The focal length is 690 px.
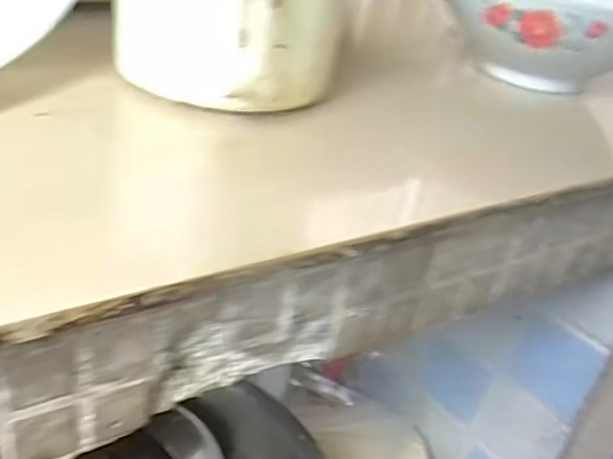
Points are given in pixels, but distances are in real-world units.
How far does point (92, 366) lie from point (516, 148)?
0.331 metres

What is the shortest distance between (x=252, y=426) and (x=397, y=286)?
28.9cm

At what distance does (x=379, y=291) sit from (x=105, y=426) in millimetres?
128

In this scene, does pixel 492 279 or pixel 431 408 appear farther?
pixel 431 408

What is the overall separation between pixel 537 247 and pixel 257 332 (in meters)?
0.173

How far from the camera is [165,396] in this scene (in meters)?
0.252

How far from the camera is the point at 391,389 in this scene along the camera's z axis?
670mm

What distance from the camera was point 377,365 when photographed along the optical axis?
2.229 feet

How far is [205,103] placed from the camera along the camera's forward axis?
13.05 inches

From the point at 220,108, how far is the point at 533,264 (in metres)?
0.179

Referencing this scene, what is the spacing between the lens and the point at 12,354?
0.647 ft

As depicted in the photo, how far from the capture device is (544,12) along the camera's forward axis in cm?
39.6

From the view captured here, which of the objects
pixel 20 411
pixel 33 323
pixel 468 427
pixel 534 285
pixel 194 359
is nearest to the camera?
pixel 33 323

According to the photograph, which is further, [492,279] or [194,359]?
[492,279]

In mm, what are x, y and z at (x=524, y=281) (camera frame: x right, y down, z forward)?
(112, 28, 373)

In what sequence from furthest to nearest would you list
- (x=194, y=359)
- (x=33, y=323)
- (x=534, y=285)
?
1. (x=534, y=285)
2. (x=194, y=359)
3. (x=33, y=323)

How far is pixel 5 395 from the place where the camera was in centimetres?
20.1

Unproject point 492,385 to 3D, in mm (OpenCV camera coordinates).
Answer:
(153, 131, 586)

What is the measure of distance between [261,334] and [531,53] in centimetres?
26.1

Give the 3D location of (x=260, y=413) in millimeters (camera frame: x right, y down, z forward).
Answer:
(-37, 148, 542)

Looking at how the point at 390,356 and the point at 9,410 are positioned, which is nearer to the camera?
the point at 9,410

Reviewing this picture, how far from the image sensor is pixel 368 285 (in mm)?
291

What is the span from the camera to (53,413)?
0.217 meters
